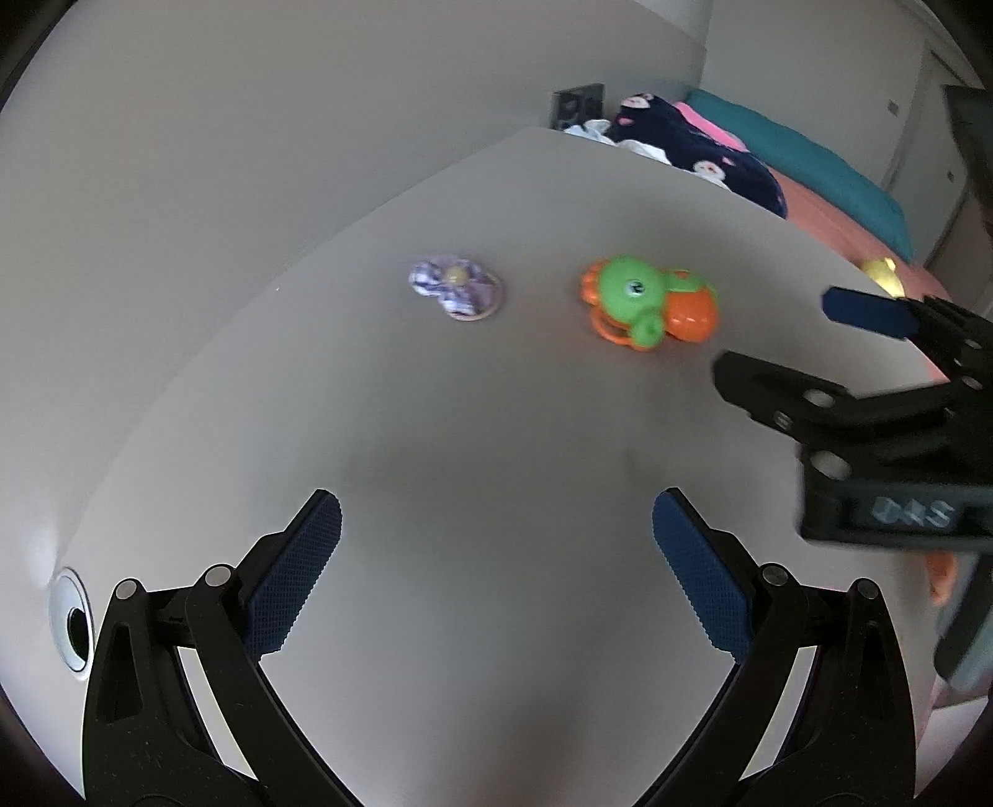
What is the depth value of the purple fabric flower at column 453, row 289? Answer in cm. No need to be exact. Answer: 18 centimetres.
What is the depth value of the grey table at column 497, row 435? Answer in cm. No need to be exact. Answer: 15 centimetres.
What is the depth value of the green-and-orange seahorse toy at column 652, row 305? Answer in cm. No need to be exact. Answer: 16 centimetres.
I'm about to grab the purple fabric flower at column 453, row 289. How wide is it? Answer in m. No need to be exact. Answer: 0.04 metres.
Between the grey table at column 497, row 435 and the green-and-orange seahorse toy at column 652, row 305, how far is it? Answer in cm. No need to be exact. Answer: 9 centimetres.
